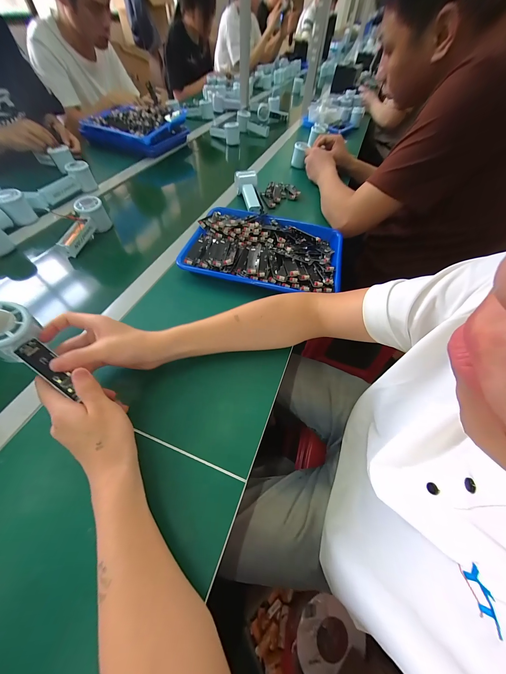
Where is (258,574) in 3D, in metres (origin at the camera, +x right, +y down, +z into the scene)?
(0.009, 0.377, 0.361)

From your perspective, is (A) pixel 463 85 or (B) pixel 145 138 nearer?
(A) pixel 463 85

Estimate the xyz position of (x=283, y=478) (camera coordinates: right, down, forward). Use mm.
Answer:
(61, 285, 458)

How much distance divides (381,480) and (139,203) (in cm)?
174.0

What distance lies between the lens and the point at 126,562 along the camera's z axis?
0.202 m

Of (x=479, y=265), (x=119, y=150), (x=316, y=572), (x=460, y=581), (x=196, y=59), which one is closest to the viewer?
(x=460, y=581)

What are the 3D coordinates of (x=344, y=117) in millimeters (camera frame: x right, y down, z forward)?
(397, -957, 994)

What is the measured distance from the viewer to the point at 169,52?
48.38 inches

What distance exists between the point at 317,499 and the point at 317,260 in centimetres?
46.1

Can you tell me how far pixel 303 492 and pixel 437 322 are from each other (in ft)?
1.171

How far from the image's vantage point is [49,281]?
4.577 ft

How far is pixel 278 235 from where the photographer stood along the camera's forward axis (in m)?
0.523

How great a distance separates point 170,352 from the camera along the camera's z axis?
321mm

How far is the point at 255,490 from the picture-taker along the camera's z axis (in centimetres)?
41.6

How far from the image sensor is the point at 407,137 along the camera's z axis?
43.4 cm

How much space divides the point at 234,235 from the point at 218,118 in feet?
3.262

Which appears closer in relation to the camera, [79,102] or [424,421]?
[424,421]

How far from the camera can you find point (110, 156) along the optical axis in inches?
34.85

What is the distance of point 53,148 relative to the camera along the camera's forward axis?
2.167ft

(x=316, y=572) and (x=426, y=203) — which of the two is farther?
(x=426, y=203)

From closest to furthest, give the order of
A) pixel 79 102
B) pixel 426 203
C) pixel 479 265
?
pixel 479 265, pixel 426 203, pixel 79 102

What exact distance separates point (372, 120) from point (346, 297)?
135.0cm

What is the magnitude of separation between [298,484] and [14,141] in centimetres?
114.0
